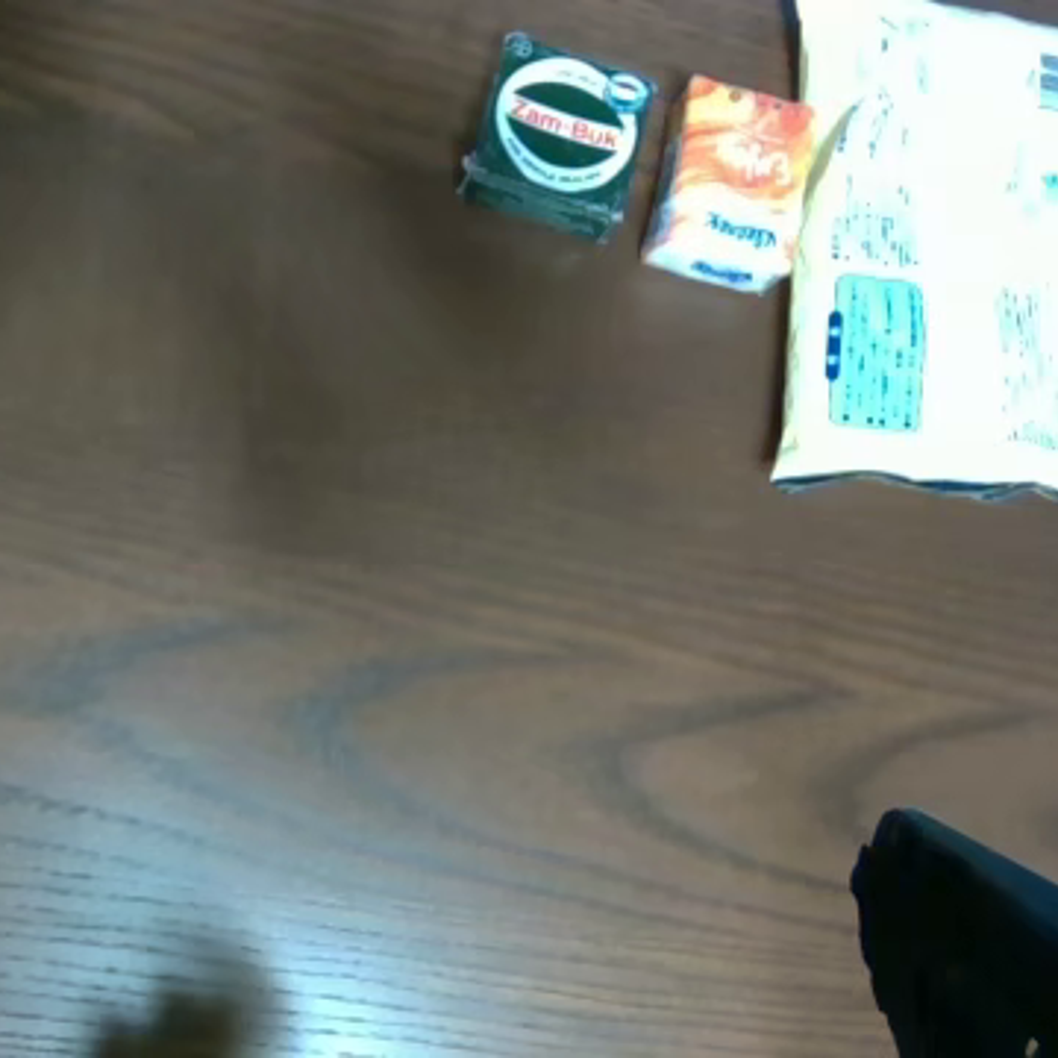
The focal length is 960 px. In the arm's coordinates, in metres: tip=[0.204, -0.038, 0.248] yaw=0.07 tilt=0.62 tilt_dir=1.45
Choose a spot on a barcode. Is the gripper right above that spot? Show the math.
Barcode: at (1050, 77)
Going straight down, the gripper lands at: (290, 731)
Offset right in the picture ≈ 0.294 m
Offset up in the picture ≈ 0.258 m
Picture right, in the arm's axes = (cos(yaw), sin(yaw)) = (cos(0.07), sin(0.07)) = (0.998, 0.070)
Picture up, in the arm's axes = (-sin(yaw), cos(yaw)) = (-0.070, 0.998)
Move = offset right × picture right + offset up × picture up = 0.294 × (0.998, 0.070) + 0.258 × (-0.070, 0.998) = (0.275, 0.278) m
New position = tip + move = (0.204, -0.038) + (0.275, 0.278) = (0.479, 0.240) m
Distance to move = √(0.275² + 0.278²) = 0.391 m
Lined up (within 0.02 m)? 0.391 ≥ 0.02, so no
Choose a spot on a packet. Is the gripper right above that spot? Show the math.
Packet: at (941, 263)
Going straight down, the gripper lands at: (290, 731)
Offset right in the picture ≈ 0.242 m
Offset up in the picture ≈ 0.179 m
Picture right, in the arm's axes = (cos(yaw), sin(yaw)) = (cos(0.07), sin(0.07)) = (0.998, 0.070)
Picture up, in the arm's axes = (-sin(yaw), cos(yaw)) = (-0.070, 0.998)
Move = offset right × picture right + offset up × picture up = 0.242 × (0.998, 0.070) + 0.179 × (-0.070, 0.998) = (0.229, 0.196) m
New position = tip + move = (0.204, -0.038) + (0.229, 0.196) = (0.433, 0.158) m
Distance to move = √(0.229² + 0.196²) = 0.301 m
Lined up (within 0.02 m)? 0.301 ≥ 0.02, so no
